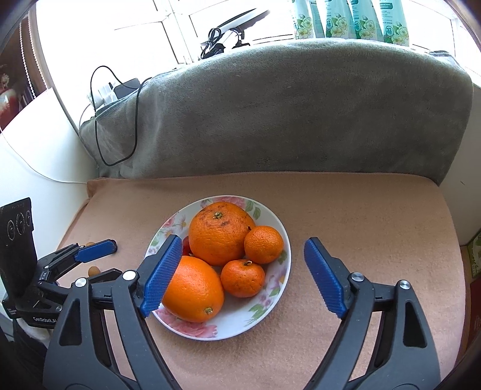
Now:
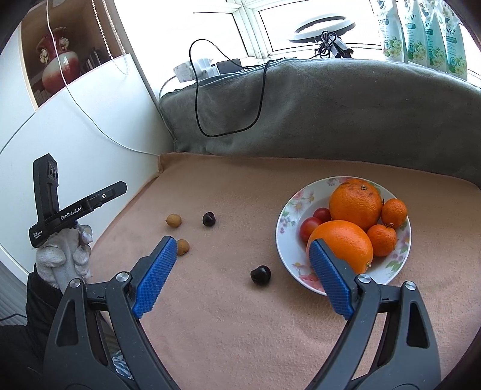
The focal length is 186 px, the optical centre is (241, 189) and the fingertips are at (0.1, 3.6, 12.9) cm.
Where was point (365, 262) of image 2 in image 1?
[203, 308]
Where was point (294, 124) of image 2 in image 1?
[166, 145]
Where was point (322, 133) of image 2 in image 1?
[194, 150]
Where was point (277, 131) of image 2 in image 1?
[155, 154]
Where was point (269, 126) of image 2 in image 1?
[151, 149]
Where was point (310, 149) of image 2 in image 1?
[190, 167]
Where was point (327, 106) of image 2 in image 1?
[190, 120]
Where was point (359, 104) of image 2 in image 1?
[224, 108]
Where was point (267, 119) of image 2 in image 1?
[149, 142]
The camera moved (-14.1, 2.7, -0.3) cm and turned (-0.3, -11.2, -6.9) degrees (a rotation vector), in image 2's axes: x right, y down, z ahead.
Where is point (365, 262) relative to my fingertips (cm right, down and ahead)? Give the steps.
Same point in image 1: (203, 308)
Lens distortion: too large to triangulate
Depth ≈ 14.0 cm
Right of the camera ≈ 11.9 cm
Down from the camera ≈ 7.1 cm
Offset = (right, down, depth) - fingertips = (11.9, 7.1, 14.0) - (0.1, 3.6, 12.9) = (11.8, 3.5, 1.1) cm
Between the fingers? no
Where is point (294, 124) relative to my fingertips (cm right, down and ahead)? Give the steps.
Same point in image 1: (166, 145)
Lens distortion: too large to triangulate
Depth ≈ 28.6 cm
Right of the camera ≈ 8.7 cm
Down from the camera ≈ -10.8 cm
Offset = (right, down, depth) - fingertips = (8.7, -10.8, 28.6) - (0.1, 3.6, 12.9) = (8.6, -14.4, 15.7) cm
Between the fingers? no
